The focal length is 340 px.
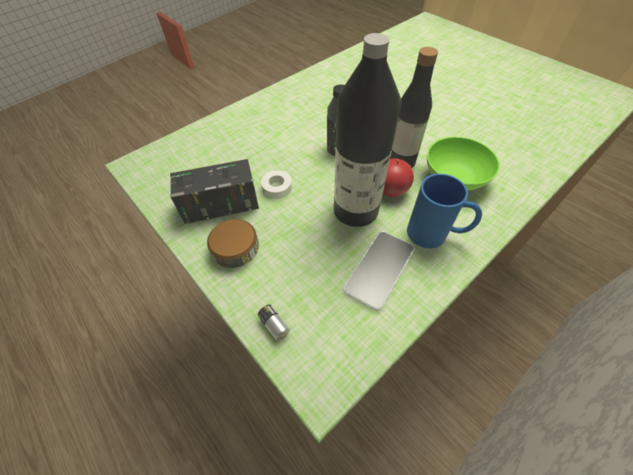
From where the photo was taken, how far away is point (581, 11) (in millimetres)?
865

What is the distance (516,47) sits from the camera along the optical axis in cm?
101.1

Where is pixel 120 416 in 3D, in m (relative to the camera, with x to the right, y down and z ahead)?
(-0.699, 0.637, 1.200)

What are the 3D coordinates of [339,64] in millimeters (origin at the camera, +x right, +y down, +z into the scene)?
(65, -499, 970)

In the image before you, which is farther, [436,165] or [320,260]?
[436,165]

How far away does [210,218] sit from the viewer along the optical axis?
0.643 meters

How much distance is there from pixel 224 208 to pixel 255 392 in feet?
2.859

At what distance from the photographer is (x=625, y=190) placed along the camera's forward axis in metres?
1.784

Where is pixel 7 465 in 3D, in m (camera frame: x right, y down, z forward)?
(-1.028, 0.760, 1.119)

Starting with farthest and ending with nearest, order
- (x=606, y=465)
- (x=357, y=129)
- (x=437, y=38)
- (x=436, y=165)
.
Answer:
1. (x=437, y=38)
2. (x=436, y=165)
3. (x=606, y=465)
4. (x=357, y=129)

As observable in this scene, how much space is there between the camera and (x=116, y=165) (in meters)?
0.736

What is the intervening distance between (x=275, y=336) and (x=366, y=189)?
0.884 feet

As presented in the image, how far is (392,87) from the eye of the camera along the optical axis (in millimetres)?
432

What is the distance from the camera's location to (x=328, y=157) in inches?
29.12

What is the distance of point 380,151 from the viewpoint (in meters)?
0.488

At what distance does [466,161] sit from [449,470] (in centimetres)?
100.0

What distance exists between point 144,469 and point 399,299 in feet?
3.667

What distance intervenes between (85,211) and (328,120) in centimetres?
164.1

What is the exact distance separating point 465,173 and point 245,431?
3.552ft

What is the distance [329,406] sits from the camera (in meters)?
0.453

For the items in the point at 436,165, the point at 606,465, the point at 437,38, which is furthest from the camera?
the point at 437,38

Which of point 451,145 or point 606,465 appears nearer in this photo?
point 606,465
